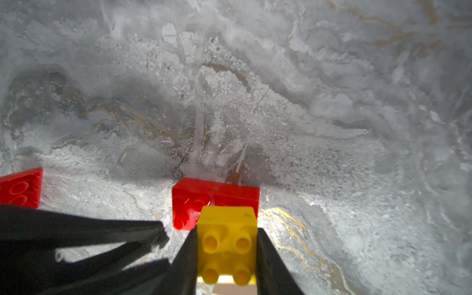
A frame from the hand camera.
In the gripper's camera frame, the direction toward the small yellow plastic brick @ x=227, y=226 is up.
The photo places the small yellow plastic brick at a depth of 8.4 centimeters.
